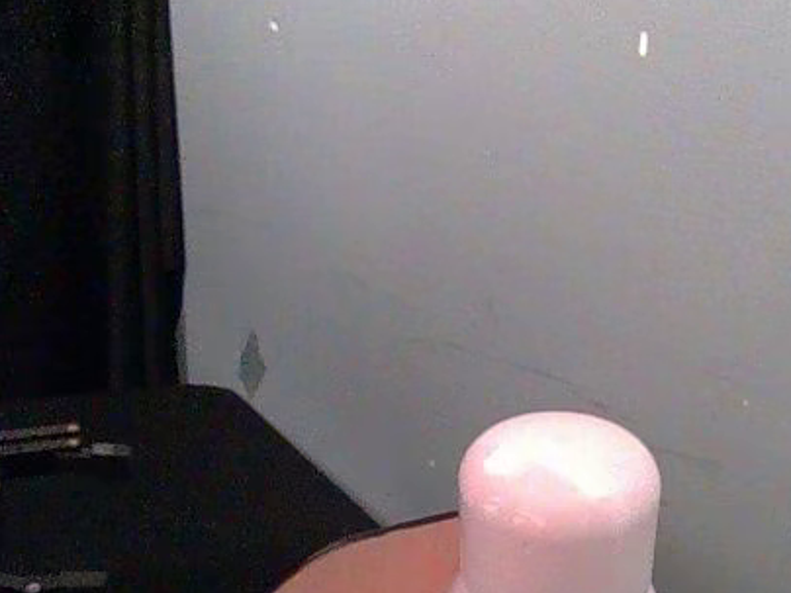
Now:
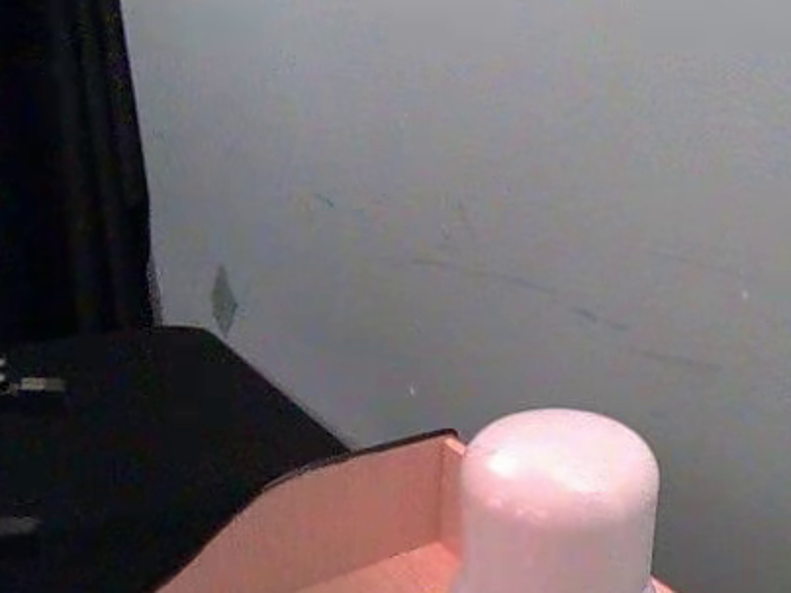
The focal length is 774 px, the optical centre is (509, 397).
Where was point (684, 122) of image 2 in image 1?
[696, 249]
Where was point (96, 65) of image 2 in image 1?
[148, 139]
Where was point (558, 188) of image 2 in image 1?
[581, 294]
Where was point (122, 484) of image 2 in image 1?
[154, 537]
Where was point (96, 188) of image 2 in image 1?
[137, 251]
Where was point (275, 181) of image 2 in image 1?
[312, 259]
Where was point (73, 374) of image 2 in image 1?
[107, 427]
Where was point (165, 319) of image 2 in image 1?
[190, 375]
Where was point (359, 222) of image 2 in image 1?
[391, 304]
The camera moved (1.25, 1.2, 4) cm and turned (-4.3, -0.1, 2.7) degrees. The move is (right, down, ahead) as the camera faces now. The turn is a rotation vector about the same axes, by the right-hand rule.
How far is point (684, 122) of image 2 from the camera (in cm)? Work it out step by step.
Same point in image 1: (696, 249)
Lens distortion: small
Without the rotation = (696, 249) rotated by (4.3, 0.1, -2.7) degrees = (692, 179)
Shift in y = 179 - 122 = 57 px
Pixels from centre = 179 - 397 = -218 px
Depth = (focal length * move down - pixels from centre * move ahead) / shift = (774 * 1.2 - (-218) * 4) / 57 = (928.8 - (-872)) / 57 = 1800.8 / 57 = 31.6 cm
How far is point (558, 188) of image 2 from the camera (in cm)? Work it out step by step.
Same point in image 1: (581, 294)
Lens distortion: small
Without the rotation = (581, 294) rotated by (4.3, 0.1, -2.7) degrees = (577, 231)
Shift in y = 231 - 188 = 43 px
Pixels from centre = 231 - 397 = -166 px
Depth = (focal length * move down - pixels from centre * move ahead) / shift = (774 * 1.2 - (-166) * 4) / 43 = (928.8 - (-664)) / 43 = 1592.8 / 43 = 37.0 cm
